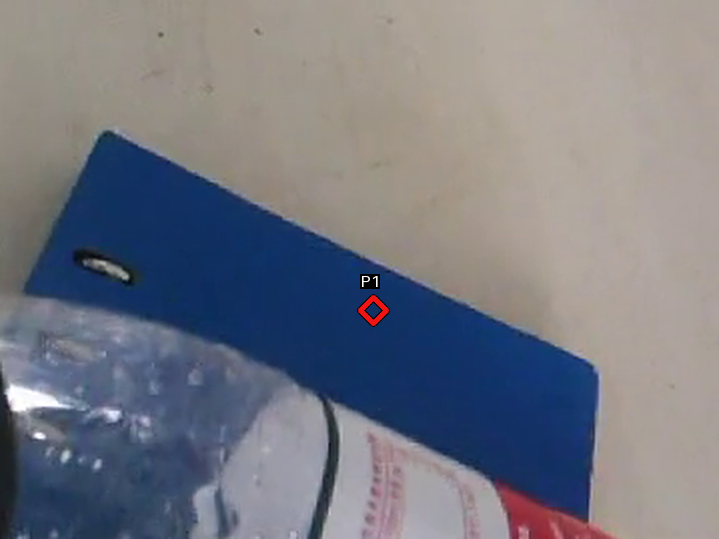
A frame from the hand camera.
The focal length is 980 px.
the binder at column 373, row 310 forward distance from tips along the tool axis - 11.7 cm.
